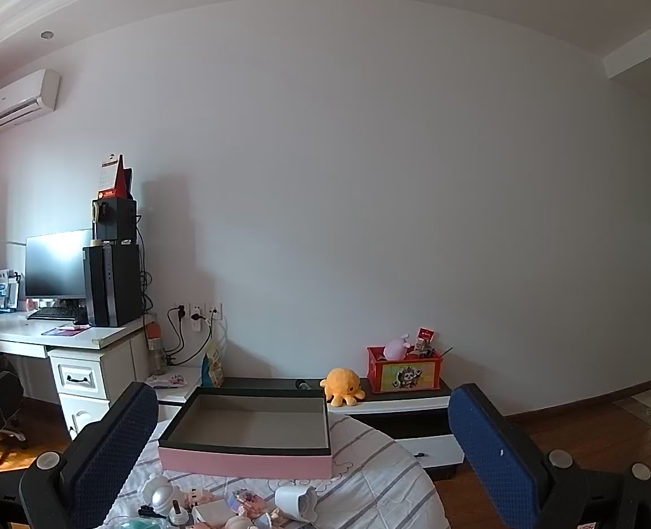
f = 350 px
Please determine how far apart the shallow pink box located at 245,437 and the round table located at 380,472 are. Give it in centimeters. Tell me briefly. Looks like 26.1 cm.
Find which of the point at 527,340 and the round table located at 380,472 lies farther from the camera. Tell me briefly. The point at 527,340, it's more distant.
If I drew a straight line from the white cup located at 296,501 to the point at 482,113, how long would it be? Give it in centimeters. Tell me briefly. I get 202.6 cm.
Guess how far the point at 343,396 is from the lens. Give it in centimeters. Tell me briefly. It's 140.7 cm away.
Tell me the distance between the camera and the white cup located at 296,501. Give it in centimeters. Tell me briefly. Depth: 37.1 cm.
